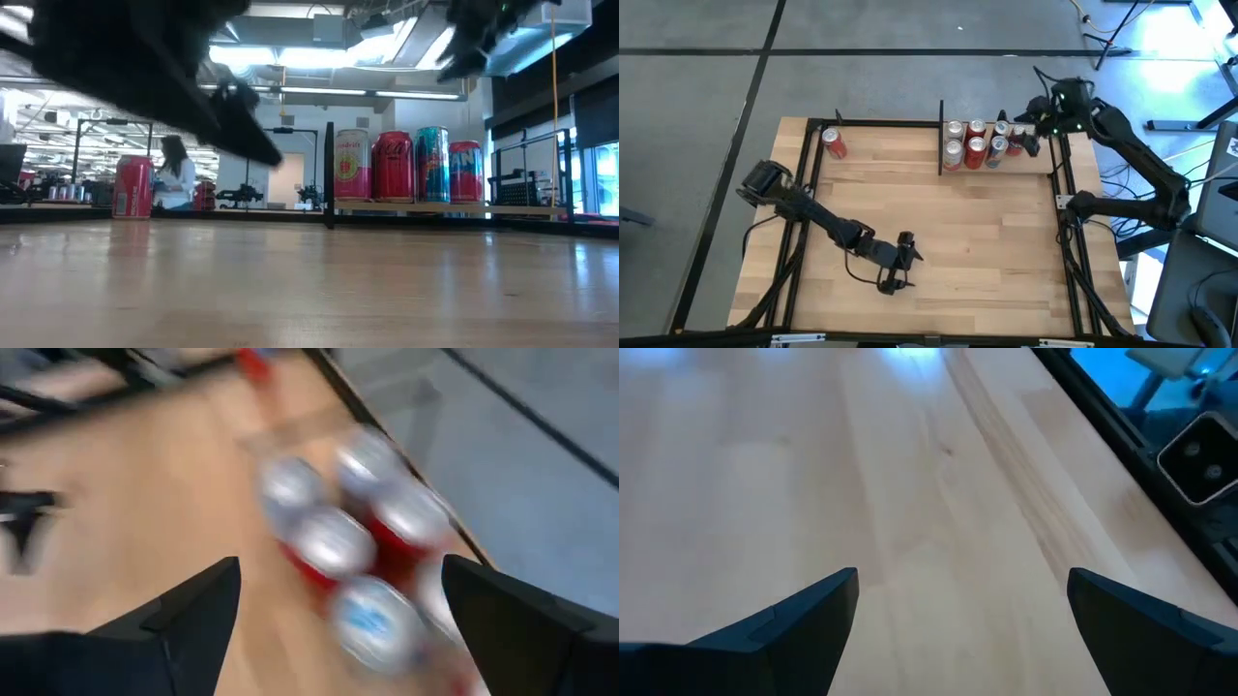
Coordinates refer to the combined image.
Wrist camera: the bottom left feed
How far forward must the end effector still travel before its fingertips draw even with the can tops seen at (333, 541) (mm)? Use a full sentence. Along the gripper's pointing direction, the can tops seen at (333, 541) lies ahead of the fingertips by 121 mm.
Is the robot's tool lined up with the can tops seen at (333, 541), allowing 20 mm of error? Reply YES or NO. NO
